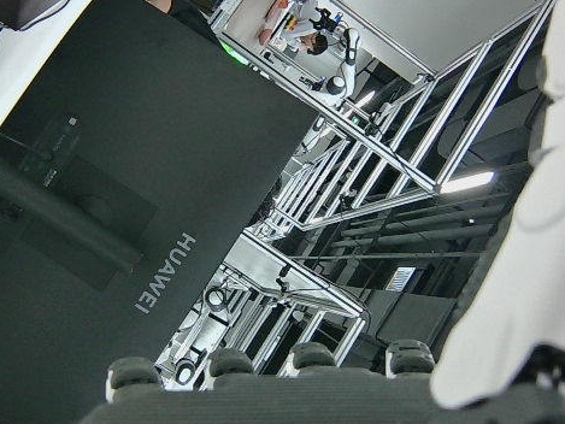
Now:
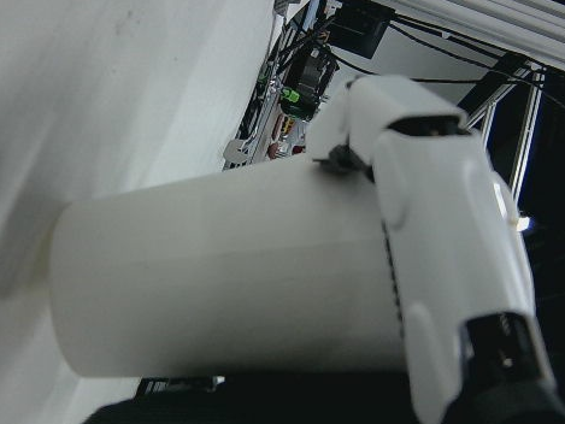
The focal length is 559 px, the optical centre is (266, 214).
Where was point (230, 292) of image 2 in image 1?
out of view
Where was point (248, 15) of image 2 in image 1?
out of view
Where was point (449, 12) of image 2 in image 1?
out of view
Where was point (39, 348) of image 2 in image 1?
out of view
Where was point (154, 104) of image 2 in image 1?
out of view
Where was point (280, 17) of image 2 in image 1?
out of view
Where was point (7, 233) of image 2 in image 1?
out of view
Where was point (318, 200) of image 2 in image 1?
out of view
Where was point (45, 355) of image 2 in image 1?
out of view
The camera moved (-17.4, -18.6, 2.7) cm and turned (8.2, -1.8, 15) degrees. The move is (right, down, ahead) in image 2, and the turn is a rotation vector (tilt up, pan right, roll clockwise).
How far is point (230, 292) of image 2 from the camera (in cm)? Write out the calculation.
Match in image 1: out of view, so can't triangulate
Estimated depth ≈ 11.1 cm
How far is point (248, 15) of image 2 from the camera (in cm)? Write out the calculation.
Match in image 1: out of view, so can't triangulate
Estimated depth ≈ 37.4 cm
